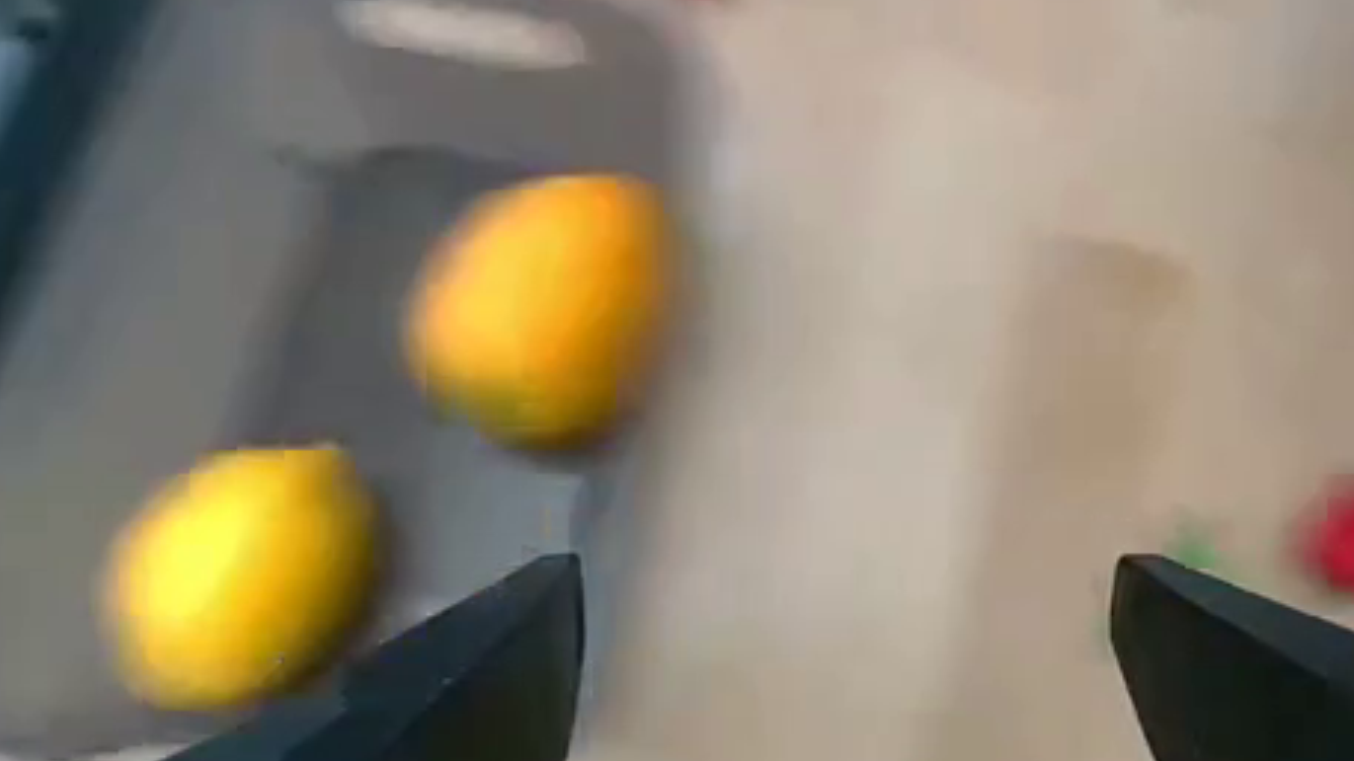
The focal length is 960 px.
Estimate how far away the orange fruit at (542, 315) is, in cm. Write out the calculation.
Real size ~ 6.5 cm
Endpoints: (542, 179), (542, 448)
Size in the image = 448 - 179 = 269 px
Distance = focal length * real size / size in the image = 960 * 6.5 / 269 = 23.2 cm
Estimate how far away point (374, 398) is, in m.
0.279
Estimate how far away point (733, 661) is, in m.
0.262
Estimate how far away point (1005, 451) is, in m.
0.274
